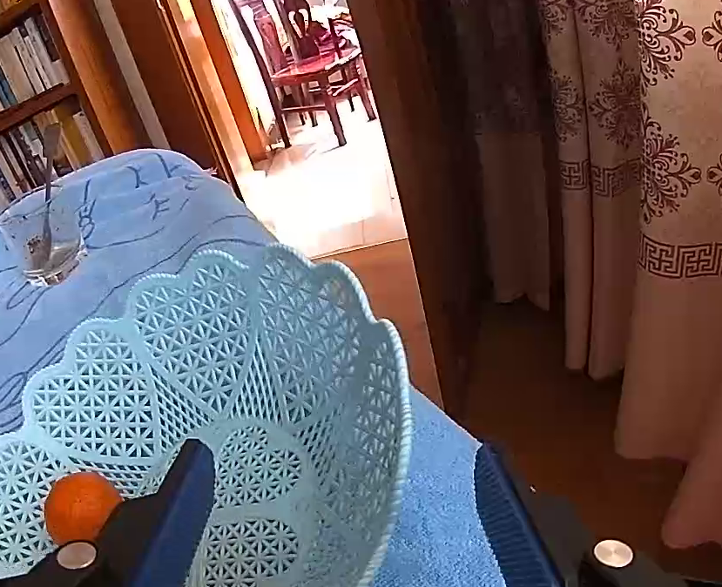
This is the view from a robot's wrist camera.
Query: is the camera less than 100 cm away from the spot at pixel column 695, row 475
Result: yes
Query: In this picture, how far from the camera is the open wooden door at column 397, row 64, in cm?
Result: 69.2 cm
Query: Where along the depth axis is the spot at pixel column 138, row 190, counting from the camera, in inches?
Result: 20.0 in
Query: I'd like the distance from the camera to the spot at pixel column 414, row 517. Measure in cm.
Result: 18.2 cm
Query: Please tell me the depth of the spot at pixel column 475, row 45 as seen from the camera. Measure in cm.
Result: 91.4 cm
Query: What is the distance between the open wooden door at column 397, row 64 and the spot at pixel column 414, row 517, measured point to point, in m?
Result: 0.647 m
